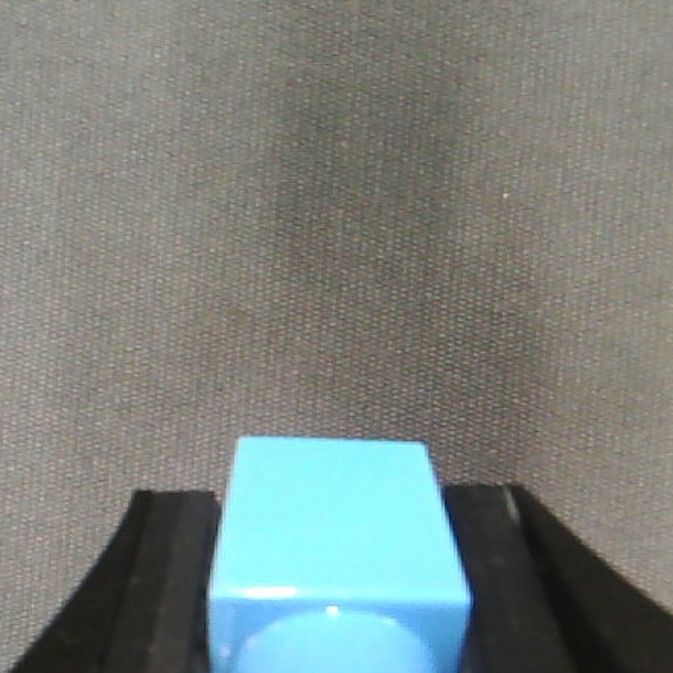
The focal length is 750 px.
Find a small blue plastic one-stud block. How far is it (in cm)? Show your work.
Location: (341, 600)
Endpoints: (210, 583), (466, 583)
Apparent size = 466 − 210 = 256 px
Physical size ≈ 2.8 cm
Depth = focal length × physical size ÷ apparent size = 750 × 2.8 ÷ 256 = 8.2 cm
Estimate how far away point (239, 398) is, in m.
0.215
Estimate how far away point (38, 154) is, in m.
0.217
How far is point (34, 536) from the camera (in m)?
0.218
